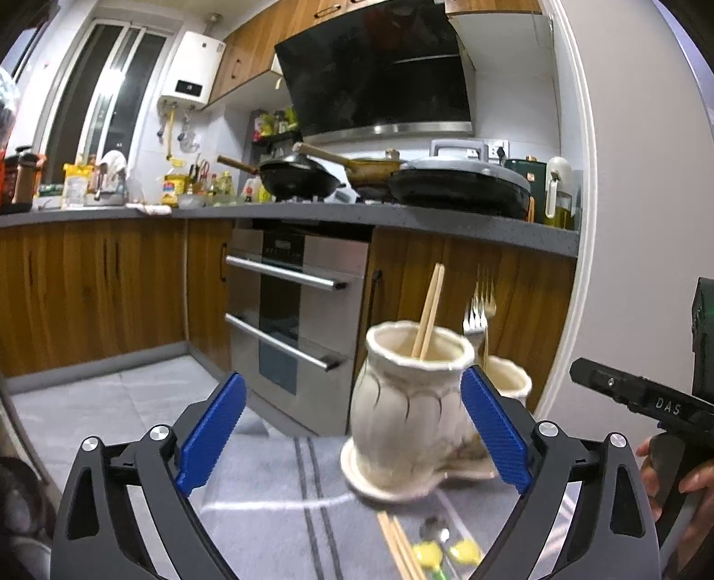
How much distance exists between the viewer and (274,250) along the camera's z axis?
2.680 ft

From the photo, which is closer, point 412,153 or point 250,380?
point 250,380

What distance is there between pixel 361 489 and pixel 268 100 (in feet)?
6.113

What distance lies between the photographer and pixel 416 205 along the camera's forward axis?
0.550m

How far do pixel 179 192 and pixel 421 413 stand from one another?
5.716 feet

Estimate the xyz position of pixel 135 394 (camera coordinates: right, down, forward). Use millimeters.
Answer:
(-965, 450, 898)

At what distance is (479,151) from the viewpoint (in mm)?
518

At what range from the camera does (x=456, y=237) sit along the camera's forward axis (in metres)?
0.516

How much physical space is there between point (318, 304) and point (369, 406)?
0.558m

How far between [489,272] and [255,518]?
51.0cm

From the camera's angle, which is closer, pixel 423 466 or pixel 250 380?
pixel 423 466

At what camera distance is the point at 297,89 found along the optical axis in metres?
1.149

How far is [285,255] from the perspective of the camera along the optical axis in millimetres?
793

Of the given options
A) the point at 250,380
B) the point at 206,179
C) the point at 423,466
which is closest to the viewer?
the point at 423,466

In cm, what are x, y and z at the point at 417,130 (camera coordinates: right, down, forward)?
(25.4, -66.6, 103.1)

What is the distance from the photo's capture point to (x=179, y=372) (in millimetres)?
1162

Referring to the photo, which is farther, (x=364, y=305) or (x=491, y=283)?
(x=364, y=305)

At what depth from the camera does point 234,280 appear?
963 millimetres

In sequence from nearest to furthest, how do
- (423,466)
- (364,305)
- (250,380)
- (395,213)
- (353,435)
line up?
(423,466) < (353,435) < (395,213) < (364,305) < (250,380)

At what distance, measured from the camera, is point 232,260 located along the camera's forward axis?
0.881 metres

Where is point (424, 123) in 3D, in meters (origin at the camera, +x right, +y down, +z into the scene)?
(0.277, -0.679, 0.994)

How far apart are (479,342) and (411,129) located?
1.067 m

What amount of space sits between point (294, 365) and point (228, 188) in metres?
1.297
